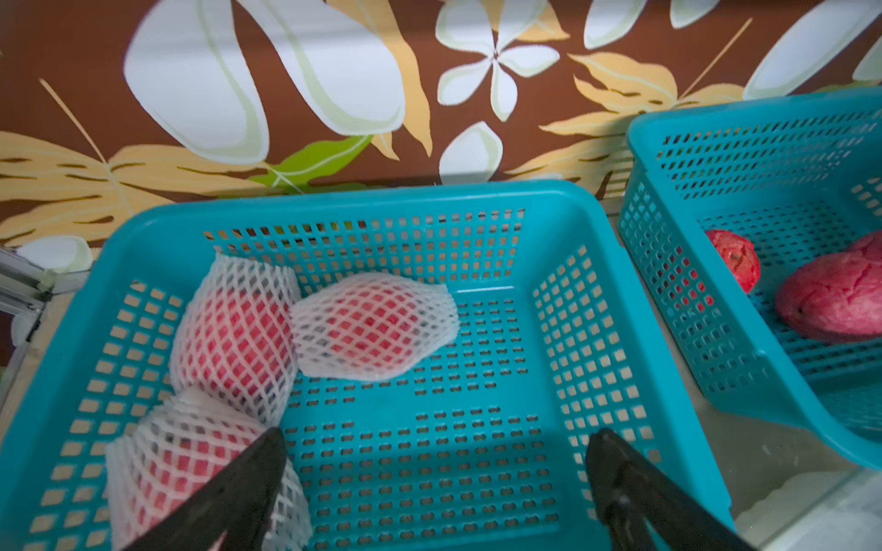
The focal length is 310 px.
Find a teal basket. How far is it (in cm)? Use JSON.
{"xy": [770, 171], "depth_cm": 34.2}
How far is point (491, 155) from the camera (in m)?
0.311
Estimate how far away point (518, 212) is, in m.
0.248
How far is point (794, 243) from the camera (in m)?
0.340
